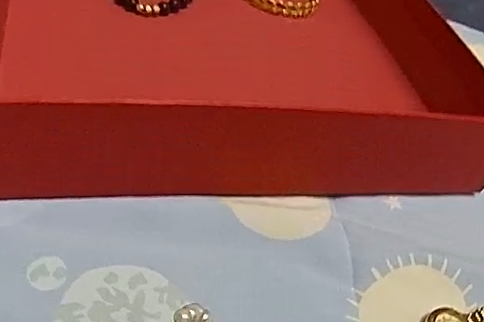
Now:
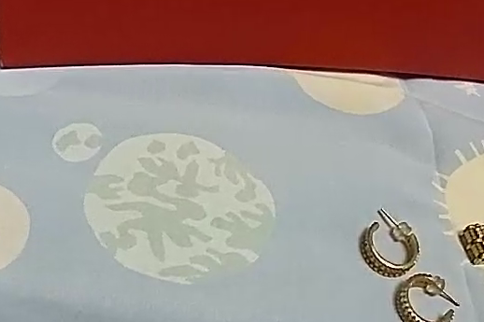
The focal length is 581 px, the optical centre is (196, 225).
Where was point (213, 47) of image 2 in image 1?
[161, 183]
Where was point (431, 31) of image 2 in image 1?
[355, 160]
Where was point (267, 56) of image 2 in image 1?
[208, 188]
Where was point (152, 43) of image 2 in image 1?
[109, 182]
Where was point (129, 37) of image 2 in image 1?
[89, 178]
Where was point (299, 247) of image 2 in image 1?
out of view
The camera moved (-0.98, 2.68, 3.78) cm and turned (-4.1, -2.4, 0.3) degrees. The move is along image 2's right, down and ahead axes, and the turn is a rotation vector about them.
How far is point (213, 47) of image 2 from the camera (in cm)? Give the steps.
Same point in image 1: (161, 183)
Lens distortion: too large to triangulate
Depth ~ 18.6 cm
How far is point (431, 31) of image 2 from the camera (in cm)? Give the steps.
Same point in image 1: (355, 160)
Lens distortion: too large to triangulate
Depth ~ 19.1 cm
